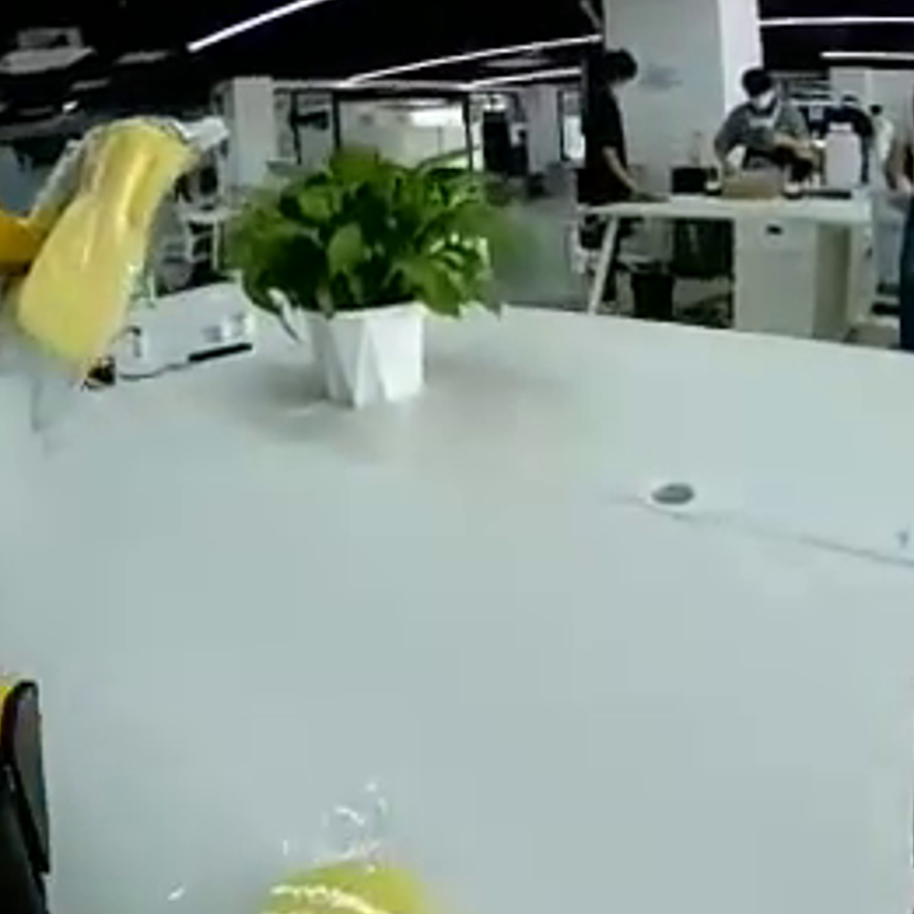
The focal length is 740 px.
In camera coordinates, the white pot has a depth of 916 millimeters.
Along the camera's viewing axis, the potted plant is 827 millimeters out.
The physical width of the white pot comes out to 136 millimeters.
